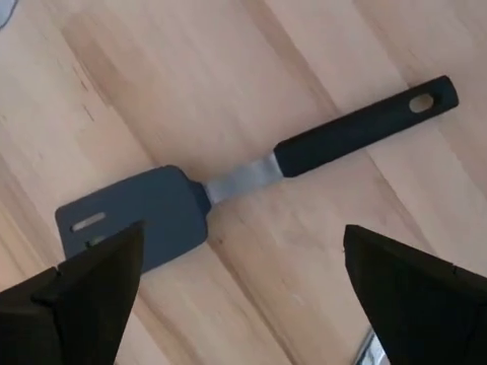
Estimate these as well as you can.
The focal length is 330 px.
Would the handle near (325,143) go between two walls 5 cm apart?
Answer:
Yes.
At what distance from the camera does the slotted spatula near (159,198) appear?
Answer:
~23.9 cm.
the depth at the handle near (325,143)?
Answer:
~22.4 cm.
